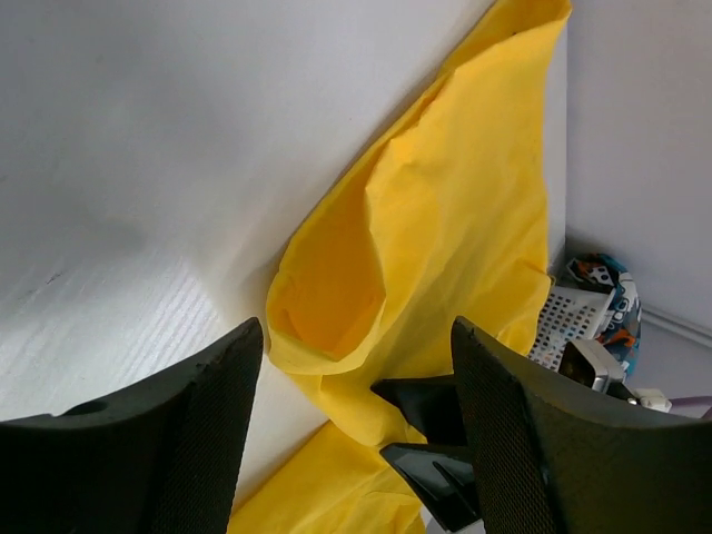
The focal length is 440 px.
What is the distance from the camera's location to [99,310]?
134mm

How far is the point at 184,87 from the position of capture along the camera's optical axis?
12.7 centimetres

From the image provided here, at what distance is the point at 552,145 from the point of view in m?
0.467

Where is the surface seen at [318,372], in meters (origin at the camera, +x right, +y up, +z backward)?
(-0.016, -0.044, -0.187)

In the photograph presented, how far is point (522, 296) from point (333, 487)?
0.274 m

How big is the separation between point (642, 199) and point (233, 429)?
588 mm

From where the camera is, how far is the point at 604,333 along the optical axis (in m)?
0.717

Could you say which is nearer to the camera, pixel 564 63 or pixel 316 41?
pixel 316 41

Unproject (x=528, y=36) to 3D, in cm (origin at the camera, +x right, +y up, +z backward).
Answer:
(9.6, 12.8, -23.9)

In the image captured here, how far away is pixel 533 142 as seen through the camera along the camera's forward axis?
1.170 ft

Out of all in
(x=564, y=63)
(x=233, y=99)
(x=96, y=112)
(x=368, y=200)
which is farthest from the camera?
(x=564, y=63)

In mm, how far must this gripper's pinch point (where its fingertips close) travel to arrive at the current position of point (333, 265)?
62

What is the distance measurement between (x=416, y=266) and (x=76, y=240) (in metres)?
0.196

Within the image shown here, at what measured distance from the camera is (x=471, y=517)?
28.6 cm

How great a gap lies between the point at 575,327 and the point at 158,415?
742 millimetres

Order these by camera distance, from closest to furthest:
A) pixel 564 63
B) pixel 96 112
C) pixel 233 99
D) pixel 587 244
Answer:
pixel 96 112 < pixel 233 99 < pixel 564 63 < pixel 587 244

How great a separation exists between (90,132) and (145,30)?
0.030m

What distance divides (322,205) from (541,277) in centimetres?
34.1

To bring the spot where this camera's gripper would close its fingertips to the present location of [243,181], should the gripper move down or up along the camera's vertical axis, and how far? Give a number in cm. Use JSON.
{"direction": "up", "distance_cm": 4.9}

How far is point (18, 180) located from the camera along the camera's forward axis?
103 mm

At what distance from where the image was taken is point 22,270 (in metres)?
0.112

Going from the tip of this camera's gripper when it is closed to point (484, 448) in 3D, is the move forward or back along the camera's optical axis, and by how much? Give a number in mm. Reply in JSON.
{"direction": "back", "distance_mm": 43}

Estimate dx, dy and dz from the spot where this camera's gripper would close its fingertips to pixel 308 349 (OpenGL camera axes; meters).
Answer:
(-0.018, -0.016, -0.033)

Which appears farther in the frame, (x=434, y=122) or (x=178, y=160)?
(x=434, y=122)

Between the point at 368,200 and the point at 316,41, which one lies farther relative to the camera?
the point at 368,200

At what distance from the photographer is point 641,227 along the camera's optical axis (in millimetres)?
597

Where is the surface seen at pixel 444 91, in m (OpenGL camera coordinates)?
(0.045, 0.090, -0.222)
